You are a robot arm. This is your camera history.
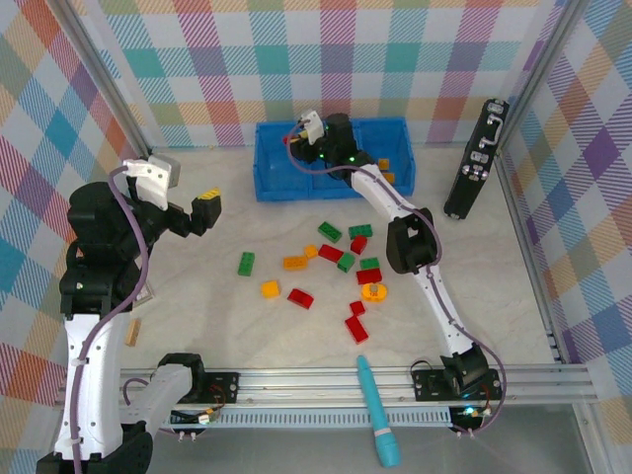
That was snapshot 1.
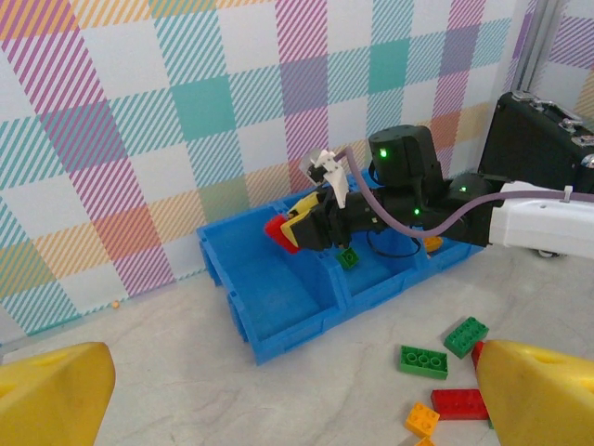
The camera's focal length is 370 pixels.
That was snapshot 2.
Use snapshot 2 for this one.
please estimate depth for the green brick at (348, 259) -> About 0.680 m.
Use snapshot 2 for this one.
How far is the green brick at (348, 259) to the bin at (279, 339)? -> About 0.229 m.
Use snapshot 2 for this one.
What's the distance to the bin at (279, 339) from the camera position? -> About 0.512 m.
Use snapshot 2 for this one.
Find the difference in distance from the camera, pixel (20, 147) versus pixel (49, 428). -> About 0.412 m.
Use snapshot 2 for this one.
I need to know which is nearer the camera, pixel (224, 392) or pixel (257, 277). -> Pixel (224, 392).
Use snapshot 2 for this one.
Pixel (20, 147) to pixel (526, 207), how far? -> About 0.618 m.
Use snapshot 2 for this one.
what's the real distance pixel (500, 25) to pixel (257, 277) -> About 0.709 m.
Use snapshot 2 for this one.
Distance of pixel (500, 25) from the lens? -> About 0.741 m.
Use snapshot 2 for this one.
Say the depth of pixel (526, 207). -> About 0.367 m.
